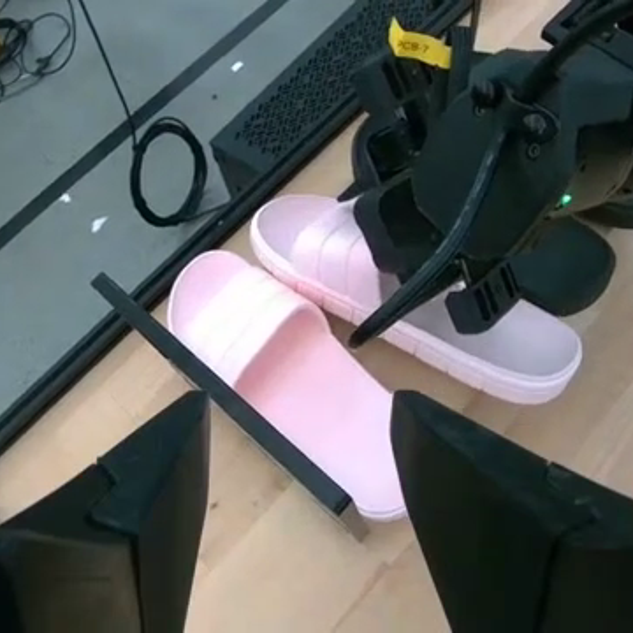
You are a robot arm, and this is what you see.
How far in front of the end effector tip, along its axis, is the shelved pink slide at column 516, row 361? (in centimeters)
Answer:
25.6 centimetres
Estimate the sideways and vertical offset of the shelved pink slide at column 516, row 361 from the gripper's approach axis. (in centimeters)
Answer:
16.5 centimetres to the right, 10.0 centimetres down
